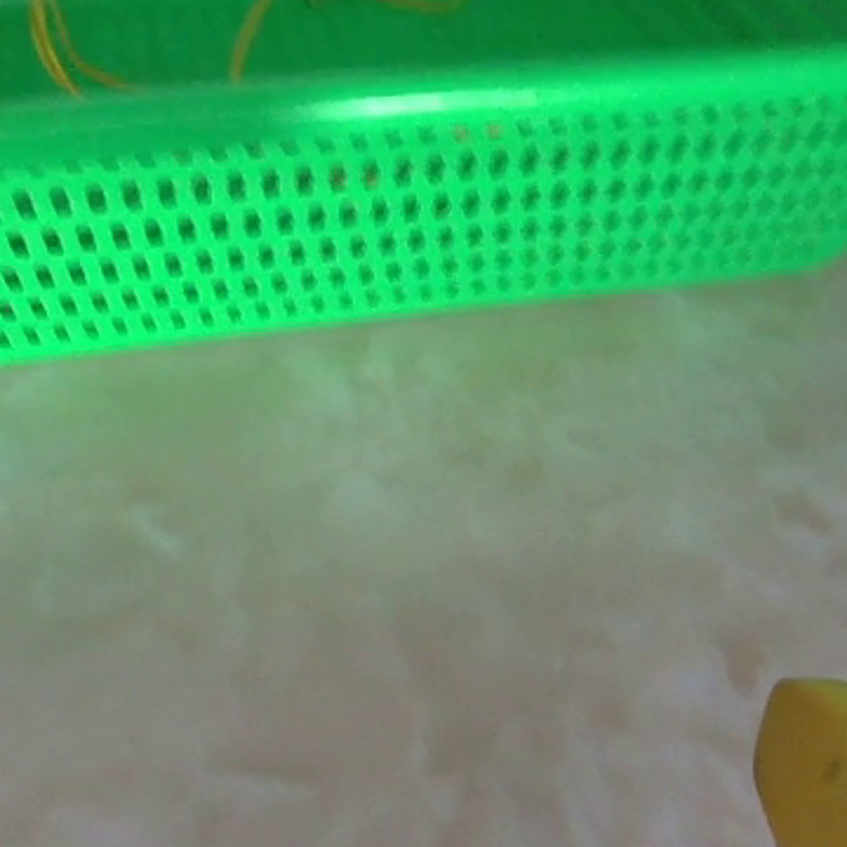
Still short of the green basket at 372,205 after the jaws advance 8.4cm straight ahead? yes
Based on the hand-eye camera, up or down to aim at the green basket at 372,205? up
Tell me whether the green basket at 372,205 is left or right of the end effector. right
